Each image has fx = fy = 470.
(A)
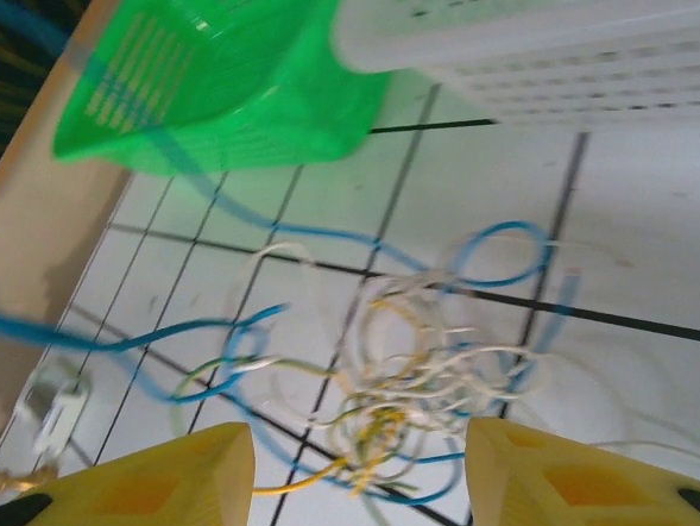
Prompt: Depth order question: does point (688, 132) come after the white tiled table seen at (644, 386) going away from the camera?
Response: Yes.

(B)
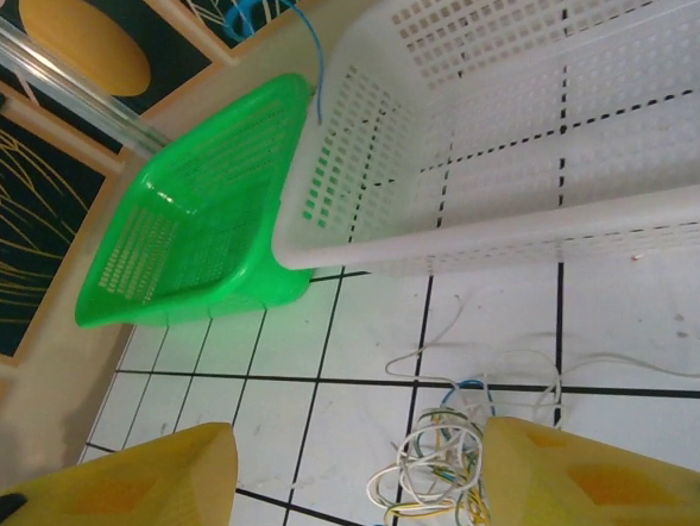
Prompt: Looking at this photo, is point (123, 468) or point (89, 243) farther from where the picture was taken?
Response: point (89, 243)

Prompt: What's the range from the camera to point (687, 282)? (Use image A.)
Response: The camera is 177 millimetres from point (687, 282).

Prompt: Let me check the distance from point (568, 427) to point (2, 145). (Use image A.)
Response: Straight line: 627 millimetres.

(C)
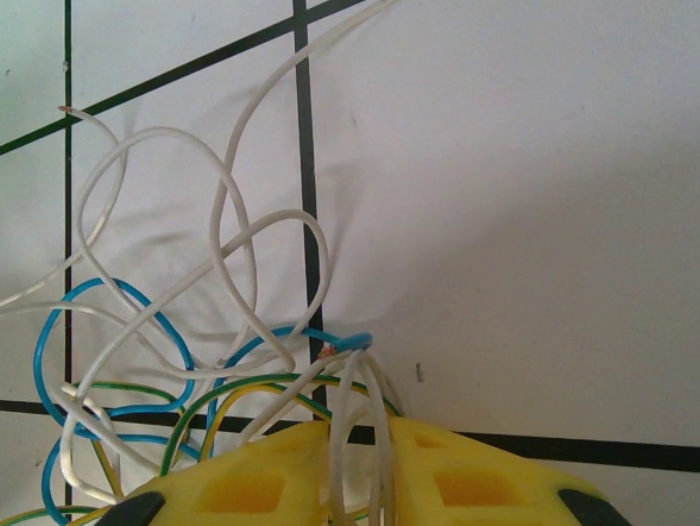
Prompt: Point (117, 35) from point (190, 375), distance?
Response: Best guess: 115 millimetres.

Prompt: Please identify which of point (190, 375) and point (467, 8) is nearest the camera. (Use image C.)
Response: Going with point (467, 8).

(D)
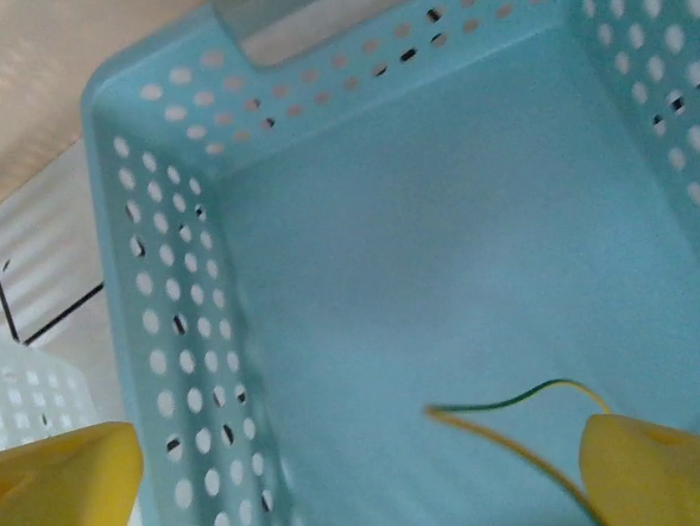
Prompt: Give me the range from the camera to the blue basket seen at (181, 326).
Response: 185 millimetres.

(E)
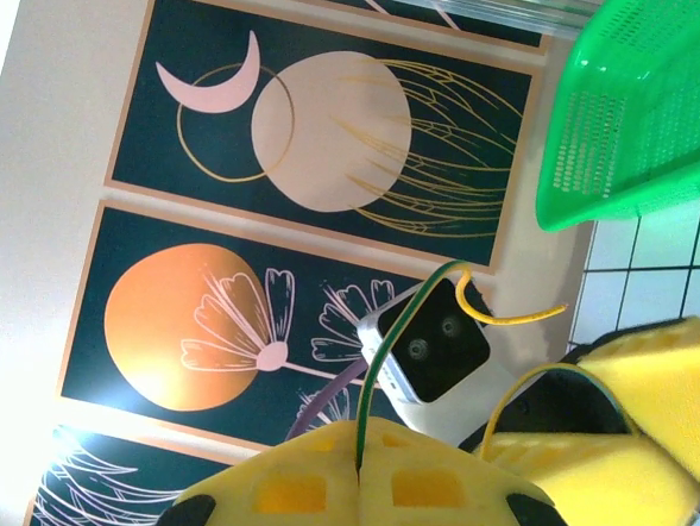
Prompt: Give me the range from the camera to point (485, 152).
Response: About 736 millimetres.

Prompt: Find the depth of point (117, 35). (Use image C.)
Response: 154 millimetres, roughly.

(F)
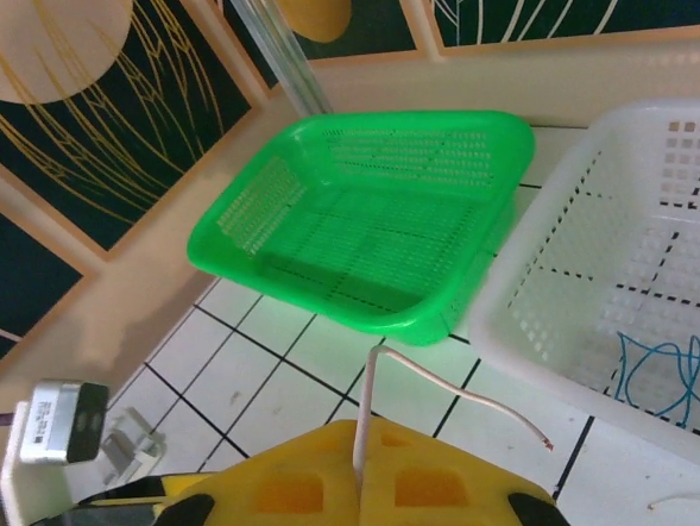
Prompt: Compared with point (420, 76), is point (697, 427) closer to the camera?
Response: Yes.

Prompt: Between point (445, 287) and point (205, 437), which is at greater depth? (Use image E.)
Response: Point (205, 437).

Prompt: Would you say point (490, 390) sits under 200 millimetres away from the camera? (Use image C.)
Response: Yes.

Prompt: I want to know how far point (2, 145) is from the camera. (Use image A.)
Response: 530 millimetres or so.

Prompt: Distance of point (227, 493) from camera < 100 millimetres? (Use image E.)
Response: Yes.

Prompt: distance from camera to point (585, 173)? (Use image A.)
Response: About 219 millimetres.

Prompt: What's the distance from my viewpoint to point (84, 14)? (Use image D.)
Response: Close to 235 millimetres.

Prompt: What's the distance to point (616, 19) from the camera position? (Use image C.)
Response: The depth is 84 millimetres.

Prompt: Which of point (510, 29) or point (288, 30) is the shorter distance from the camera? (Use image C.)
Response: Point (510, 29), by the look of it.

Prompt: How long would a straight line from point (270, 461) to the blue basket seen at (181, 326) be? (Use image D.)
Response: That's roughly 71 millimetres.

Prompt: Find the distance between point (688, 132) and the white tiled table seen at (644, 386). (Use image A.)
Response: 109 millimetres

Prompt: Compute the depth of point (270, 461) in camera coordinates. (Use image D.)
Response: About 201 millimetres from the camera.

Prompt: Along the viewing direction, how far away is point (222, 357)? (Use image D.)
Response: I'd estimate 201 millimetres.

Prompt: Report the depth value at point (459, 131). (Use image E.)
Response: 737 millimetres, roughly.

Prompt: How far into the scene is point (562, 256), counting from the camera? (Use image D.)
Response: The depth is 194 millimetres.

